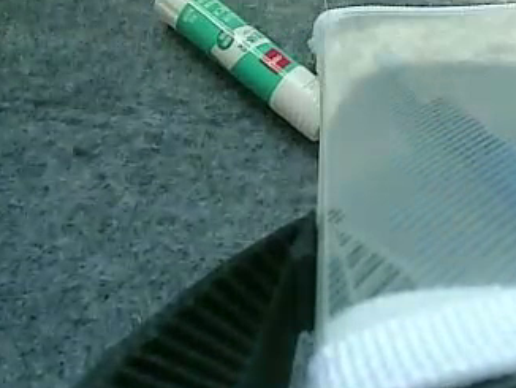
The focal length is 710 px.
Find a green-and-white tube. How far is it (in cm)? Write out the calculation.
Position in the image: (238, 53)
Edges: (231, 73), (262, 33)
Span in the image = sqrt((262 - 231)^2 + (73 - 33)^2) = 51 px
Real span: about 1.9 cm
Depth = focal length * real span / span in the image = 710 * 1.9 / 51 = 26.5 cm
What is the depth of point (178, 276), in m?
0.265
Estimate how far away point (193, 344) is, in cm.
9.9
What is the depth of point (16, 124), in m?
0.279
